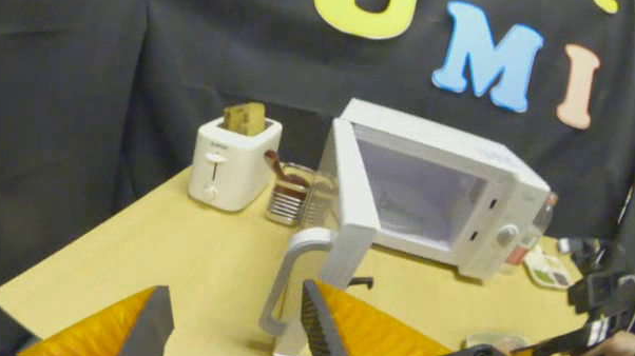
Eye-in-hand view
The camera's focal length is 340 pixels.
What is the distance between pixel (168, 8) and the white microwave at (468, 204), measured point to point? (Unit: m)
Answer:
1.018 meters or so.
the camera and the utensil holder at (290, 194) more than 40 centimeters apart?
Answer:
yep
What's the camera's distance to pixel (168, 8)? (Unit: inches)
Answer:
It's roughly 33.1 inches from the lens.
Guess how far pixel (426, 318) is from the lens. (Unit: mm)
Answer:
It's about 514 millimeters away.
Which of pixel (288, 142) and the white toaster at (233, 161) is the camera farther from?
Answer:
Pixel (288, 142) is more distant.
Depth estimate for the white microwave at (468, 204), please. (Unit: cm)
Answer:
63.0 centimeters, roughly.
